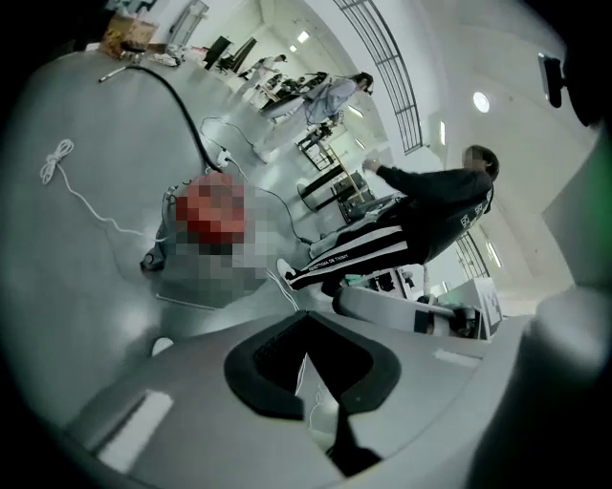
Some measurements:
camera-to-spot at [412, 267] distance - 3.28 metres
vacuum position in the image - [211, 209]
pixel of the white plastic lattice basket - can't see any white plastic lattice basket
